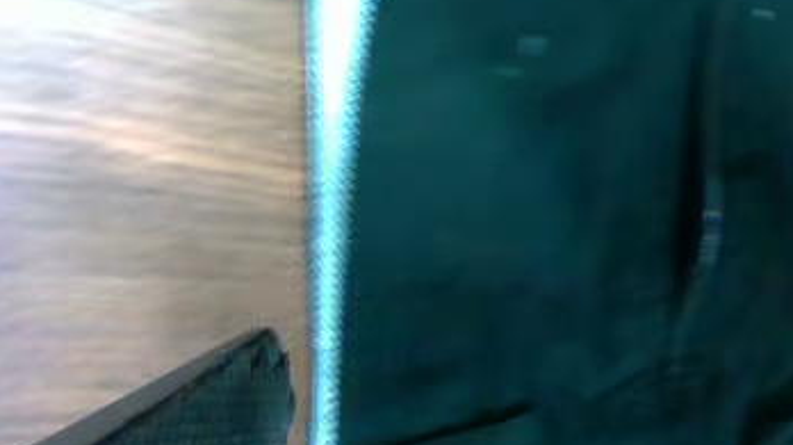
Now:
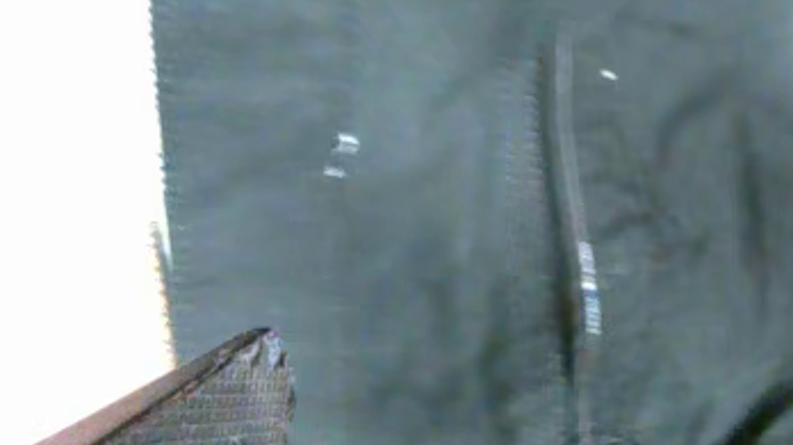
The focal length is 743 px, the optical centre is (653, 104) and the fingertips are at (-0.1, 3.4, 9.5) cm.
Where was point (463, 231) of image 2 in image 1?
[615, 149]
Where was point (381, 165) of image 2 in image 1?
[558, 71]
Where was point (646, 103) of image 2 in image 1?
[790, 48]
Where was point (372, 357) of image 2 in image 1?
[511, 257]
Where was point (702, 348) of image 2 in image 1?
[792, 290]
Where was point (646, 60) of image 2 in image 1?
out of view
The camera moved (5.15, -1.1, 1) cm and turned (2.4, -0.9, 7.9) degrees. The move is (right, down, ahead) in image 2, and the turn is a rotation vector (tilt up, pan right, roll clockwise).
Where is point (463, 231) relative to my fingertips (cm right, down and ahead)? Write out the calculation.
Same point in image 1: (615, 149)
Lens distortion: small
With the camera's turn undone = (615, 149) rotated by (-2.4, 0.9, -7.9) degrees = (635, 184)
Disparity in x = 635 - 463 = 172 px
Pixels from centre = 635 - 653 = -18 px
Depth = (focal length × move right - pixels from centre × move ahead) / disparity = (743 × 5.15 - (-18) × 1) / 172 = (3826.45 - (-18)) / 172 = 3844.45 / 172 = 22.4 cm
Right of the camera = (x - centre x) × depth / focal length = (463 - 653) × 22.4 / 743 = -5.7 cm
Down from the camera = (y - centre y) × depth / focal length = (231 - 104) × 22.4 / 743 = 3.8 cm
From the fingertips = (right, down, depth) - fingertips = (-5.7, 3.8, 22.4) - (-0.1, 3.4, 9.5) = (-5.6, 0.4, 12.9) cm
Would closing now pinch that exact spot? no
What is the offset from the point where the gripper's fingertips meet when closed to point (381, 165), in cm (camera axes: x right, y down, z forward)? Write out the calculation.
Same point in image 1: (558, 71)
Lens distortion: small
With the camera's turn undone = (558, 71) rotated by (-2.4, 0.9, -7.9) degrees = (568, 115)
Disparity in x = 568 - 381 = 187 px
Pixels from centre = 568 - 653 = -85 px
Depth = (focal length × move right - pixels from centre × move ahead) / disparity = (743 × 5.15 - (-85) × 1) / 187 = (3826.45 - (-85)) / 187 = 3911.45 / 187 = 20.9 cm
Right of the camera = (x - centre x) × depth / focal length = (381 - 653) × 20.9 / 743 = -7.7 cm
Down from the camera = (y - centre y) × depth / focal length = (165 - 104) × 20.9 / 743 = 1.7 cm
From the fingertips = (right, down, depth) - fingertips = (-7.7, 1.7, 20.9) - (-0.1, 3.4, 9.5) = (-7.6, -1.7, 11.4) cm
Would closing now pinch that exact spot? no
